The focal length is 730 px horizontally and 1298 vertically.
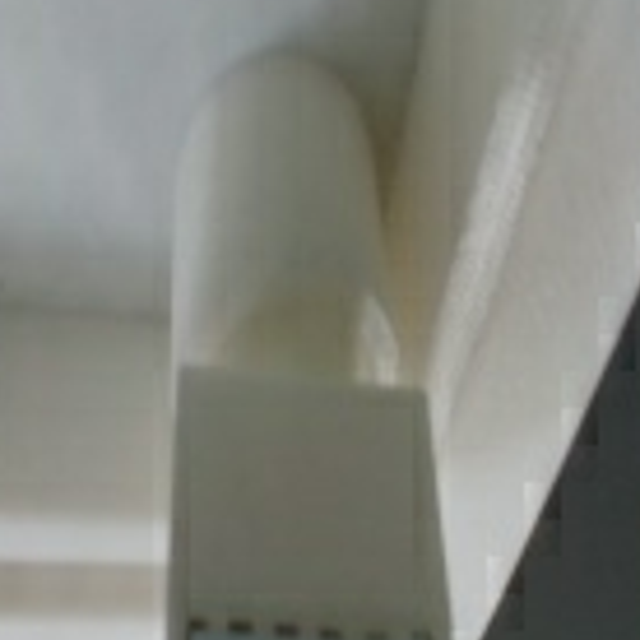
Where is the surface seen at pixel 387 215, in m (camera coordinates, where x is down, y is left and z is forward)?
(-0.010, -0.011, 0.125)

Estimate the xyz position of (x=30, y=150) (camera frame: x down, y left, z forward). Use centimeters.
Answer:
(-1.5, 4.5, 11.3)

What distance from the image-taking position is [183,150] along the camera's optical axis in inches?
4.53

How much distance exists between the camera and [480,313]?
0.334ft

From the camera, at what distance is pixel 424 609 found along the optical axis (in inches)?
3.12

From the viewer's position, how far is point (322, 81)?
4.31 inches

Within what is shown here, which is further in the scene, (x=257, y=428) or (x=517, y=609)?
(x=517, y=609)

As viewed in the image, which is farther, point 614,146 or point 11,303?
point 11,303

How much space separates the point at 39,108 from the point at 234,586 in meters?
0.058

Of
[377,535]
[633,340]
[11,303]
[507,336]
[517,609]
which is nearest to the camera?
[377,535]

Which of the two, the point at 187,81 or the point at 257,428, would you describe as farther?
the point at 187,81

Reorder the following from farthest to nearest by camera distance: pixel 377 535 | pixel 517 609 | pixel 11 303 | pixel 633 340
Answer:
pixel 517 609
pixel 633 340
pixel 11 303
pixel 377 535

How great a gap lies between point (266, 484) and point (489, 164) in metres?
0.035

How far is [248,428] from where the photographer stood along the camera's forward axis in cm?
8.5

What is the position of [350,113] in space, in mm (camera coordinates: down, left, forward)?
(-17, -4, 111)

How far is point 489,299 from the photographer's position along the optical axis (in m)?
0.100

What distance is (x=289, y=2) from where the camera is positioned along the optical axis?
10.8 centimetres

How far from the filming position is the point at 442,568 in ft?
0.270

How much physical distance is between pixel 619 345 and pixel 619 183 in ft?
0.223

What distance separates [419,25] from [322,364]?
35mm

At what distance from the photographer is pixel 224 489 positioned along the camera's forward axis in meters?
0.081

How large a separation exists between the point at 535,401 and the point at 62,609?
0.081m

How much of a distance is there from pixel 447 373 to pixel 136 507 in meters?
0.050
